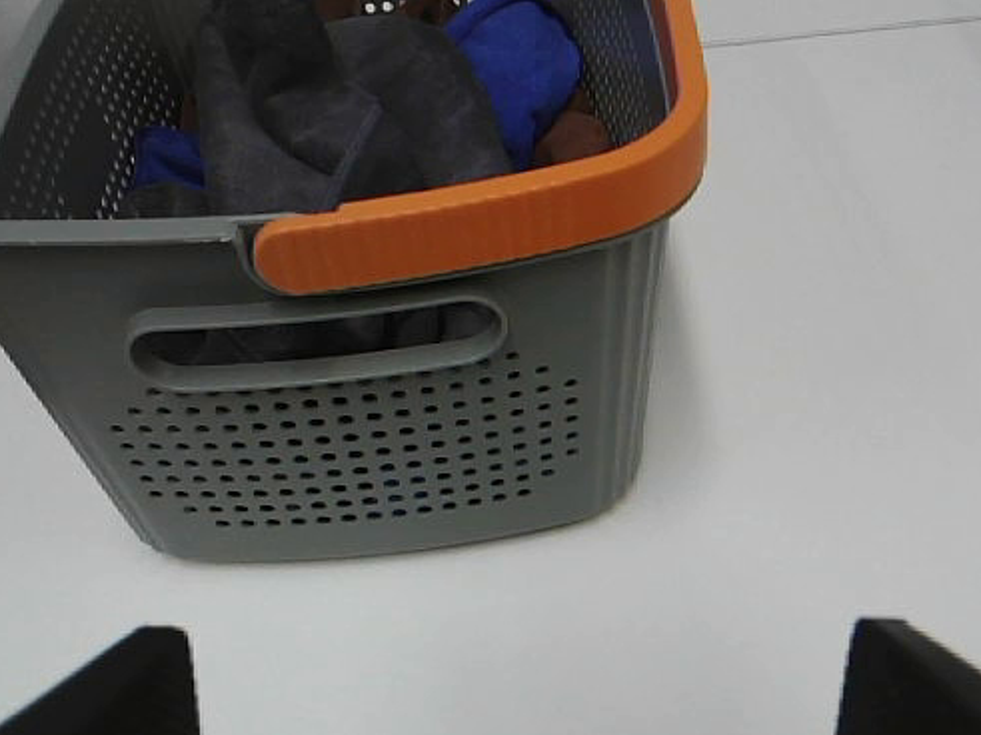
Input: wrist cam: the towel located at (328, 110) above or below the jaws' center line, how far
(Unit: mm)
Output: 48 up
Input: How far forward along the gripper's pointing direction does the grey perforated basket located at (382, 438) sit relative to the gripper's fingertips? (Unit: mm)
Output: 241
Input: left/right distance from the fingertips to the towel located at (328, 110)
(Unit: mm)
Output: 87 left
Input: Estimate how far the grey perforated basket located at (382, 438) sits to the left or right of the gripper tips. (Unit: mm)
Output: 46 left
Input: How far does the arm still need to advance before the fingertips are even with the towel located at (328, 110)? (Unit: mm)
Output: 416
